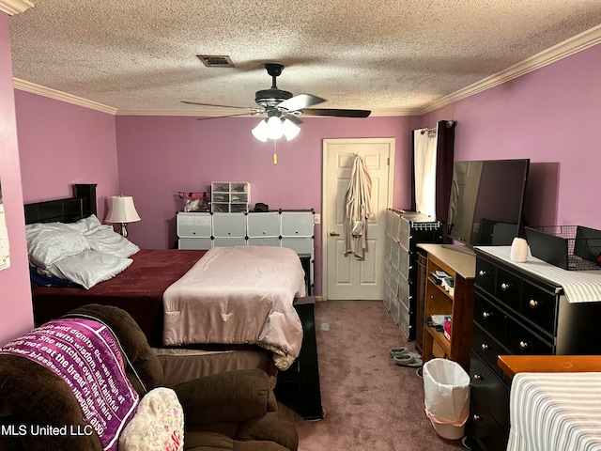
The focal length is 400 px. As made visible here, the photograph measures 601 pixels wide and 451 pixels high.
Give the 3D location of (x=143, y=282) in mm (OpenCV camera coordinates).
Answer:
(-1232, 445, 3143)

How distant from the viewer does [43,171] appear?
356 cm

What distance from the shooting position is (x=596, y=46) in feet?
6.64

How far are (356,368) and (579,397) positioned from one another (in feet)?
7.91

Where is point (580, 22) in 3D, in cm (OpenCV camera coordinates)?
(133, -96, 190)

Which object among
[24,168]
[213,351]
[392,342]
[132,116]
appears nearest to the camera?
[213,351]

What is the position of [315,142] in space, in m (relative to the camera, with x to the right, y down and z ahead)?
(0.18, -1.03, 4.99)

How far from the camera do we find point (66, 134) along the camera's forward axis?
3.89m

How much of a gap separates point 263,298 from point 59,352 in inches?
56.5

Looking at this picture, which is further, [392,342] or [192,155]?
[192,155]

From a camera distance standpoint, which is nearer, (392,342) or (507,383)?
(507,383)

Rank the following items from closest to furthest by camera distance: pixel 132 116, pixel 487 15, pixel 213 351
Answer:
pixel 487 15 → pixel 213 351 → pixel 132 116

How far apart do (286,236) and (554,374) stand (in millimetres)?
3679

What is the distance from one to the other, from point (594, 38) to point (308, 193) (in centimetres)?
341

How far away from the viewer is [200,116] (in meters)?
4.94

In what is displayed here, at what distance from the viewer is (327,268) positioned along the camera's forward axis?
521cm

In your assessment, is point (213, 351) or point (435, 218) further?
point (435, 218)

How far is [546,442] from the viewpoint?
3.90 feet

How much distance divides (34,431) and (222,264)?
2340 millimetres

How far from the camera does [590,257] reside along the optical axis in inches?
76.0

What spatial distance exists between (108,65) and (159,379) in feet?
6.84

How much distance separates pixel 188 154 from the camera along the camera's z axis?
16.4 feet

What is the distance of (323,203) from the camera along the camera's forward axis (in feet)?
16.7
